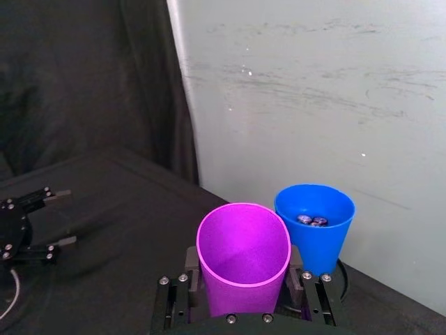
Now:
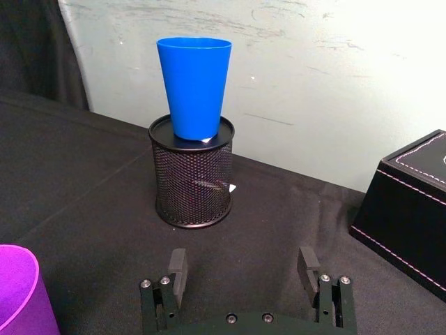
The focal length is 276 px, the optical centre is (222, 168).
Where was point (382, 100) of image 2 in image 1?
out of view
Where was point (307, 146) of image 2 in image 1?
[431, 237]
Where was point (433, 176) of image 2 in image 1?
out of view
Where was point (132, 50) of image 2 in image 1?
[239, 117]
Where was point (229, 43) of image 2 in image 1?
[347, 201]
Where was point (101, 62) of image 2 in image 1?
[211, 124]
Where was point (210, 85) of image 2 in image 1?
[325, 252]
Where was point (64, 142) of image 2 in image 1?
[177, 223]
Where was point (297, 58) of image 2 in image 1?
[421, 141]
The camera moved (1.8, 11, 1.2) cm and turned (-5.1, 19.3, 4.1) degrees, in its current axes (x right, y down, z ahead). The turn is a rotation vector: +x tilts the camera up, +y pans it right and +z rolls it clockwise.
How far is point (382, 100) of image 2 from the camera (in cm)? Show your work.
Match in image 1: out of view, so can't triangulate
Depth by eye ≈ 51.9 cm
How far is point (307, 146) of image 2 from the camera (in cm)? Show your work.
Match in image 1: (431, 237)
Lens distortion: small
Corrected for the turn = (431, 237) rotated by (5.1, -19.3, -4.1) degrees = (312, 193)
Disparity in y = 193 − 146 = 47 px
Pixels from centre = 193 − 168 = 25 px
Depth = (focal length × move down − pixels from centre × move ahead) ÷ disparity = (276 × 11 − 25 × 1.2) ÷ 47 = (3036 − 30) ÷ 47 = 3006 ÷ 47 = 64.0 cm
